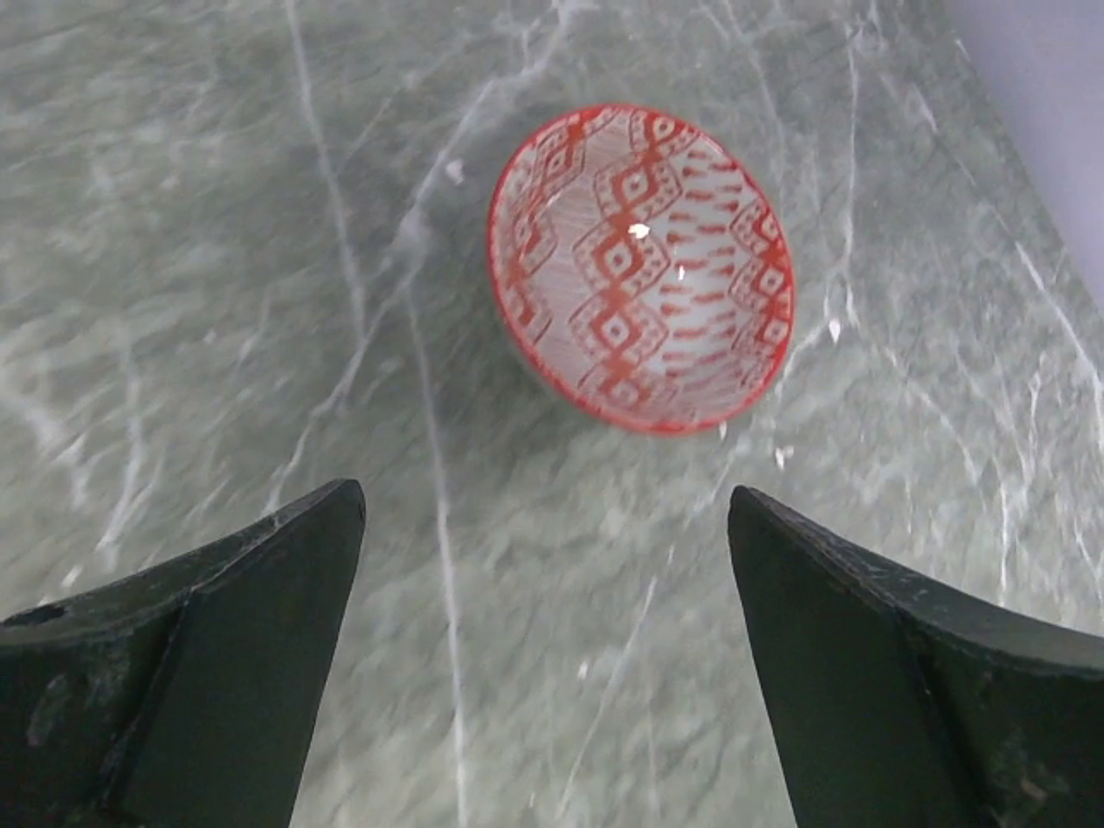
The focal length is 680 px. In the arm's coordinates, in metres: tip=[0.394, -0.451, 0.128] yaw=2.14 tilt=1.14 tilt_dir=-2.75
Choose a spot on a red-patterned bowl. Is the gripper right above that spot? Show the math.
Red-patterned bowl: pixel (642, 275)
Going straight down, the gripper lands at: (449, 534)
Offset right in the image ≈ 0.073 m
Offset up in the image ≈ 0.109 m
Image right, in the arm's axes = (cos(yaw), sin(yaw)) = (cos(2.14), sin(2.14)) = (-0.539, 0.842)
Image up, in the arm's axes = (-sin(yaw), cos(yaw)) = (-0.842, -0.539)
Move = offset right × image right + offset up × image up = 0.073 × (-0.539, 0.842) + 0.109 × (-0.842, -0.539) = (-0.131, 0.003) m
Target = tip + move = (0.394, -0.451) + (-0.131, 0.003) = (0.263, -0.448) m
Distance to move = √((-0.131)² + 0.003²) = 0.131 m
Lined up (within 0.02 m)? 0.131 ≥ 0.02, so no
